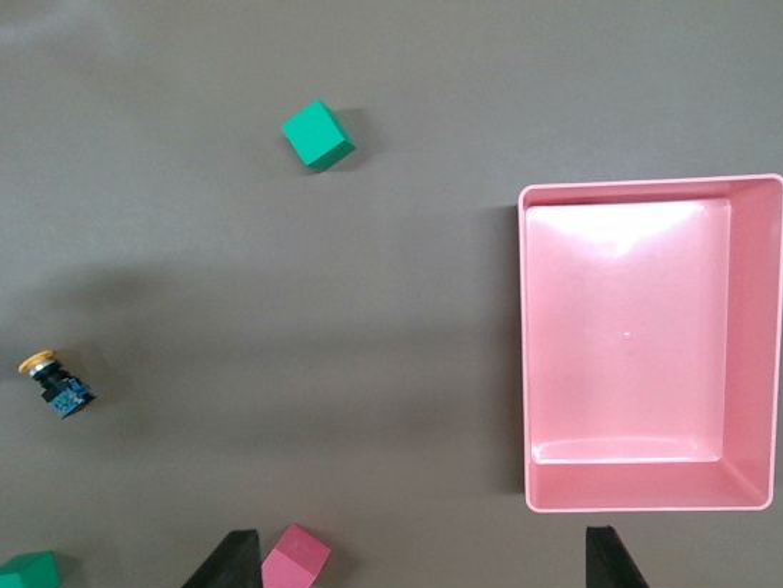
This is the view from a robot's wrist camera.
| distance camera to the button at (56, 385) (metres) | 0.648 |
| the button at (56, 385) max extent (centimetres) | 8.1 |
